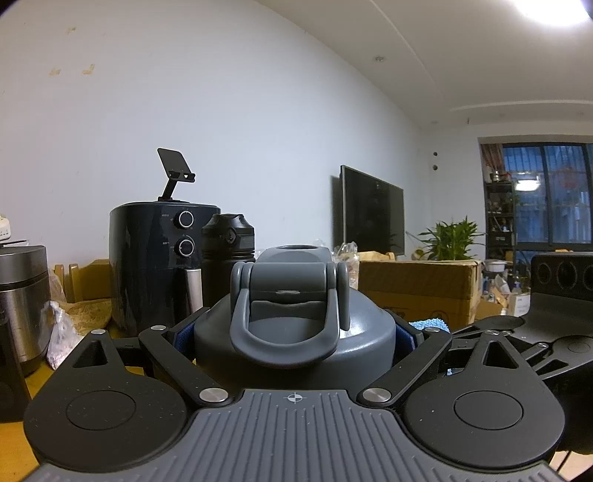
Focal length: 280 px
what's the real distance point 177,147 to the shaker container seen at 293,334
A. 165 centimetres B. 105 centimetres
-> B
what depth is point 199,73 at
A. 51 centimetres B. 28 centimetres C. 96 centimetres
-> C
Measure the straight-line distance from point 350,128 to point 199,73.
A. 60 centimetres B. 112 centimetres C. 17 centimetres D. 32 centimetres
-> B
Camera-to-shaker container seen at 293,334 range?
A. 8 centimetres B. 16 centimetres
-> A
